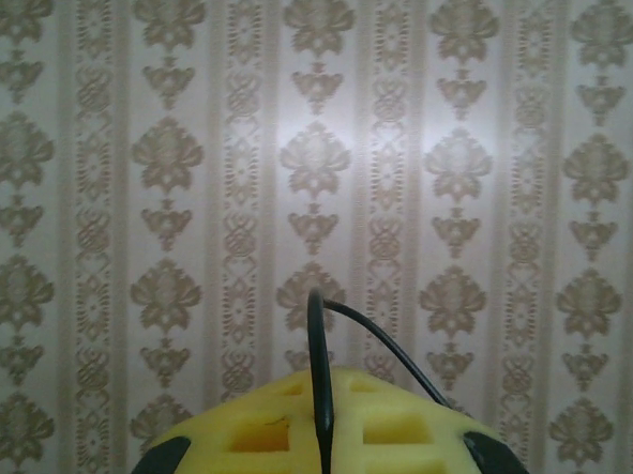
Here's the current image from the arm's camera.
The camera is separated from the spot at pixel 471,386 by 420 millimeters.
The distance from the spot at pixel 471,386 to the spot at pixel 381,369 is 94 millimeters.
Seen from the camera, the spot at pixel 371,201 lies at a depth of 407 millimeters.
